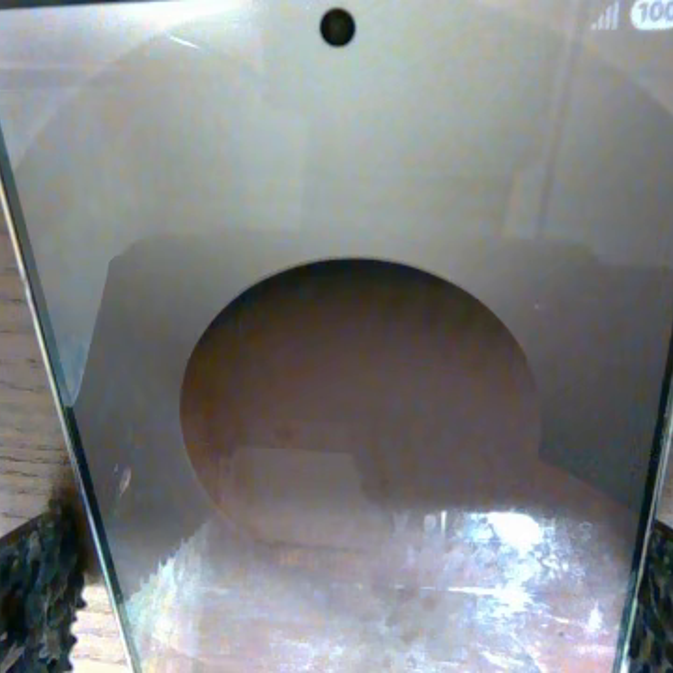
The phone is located 5.7 centimetres from the end effector's fingertips.
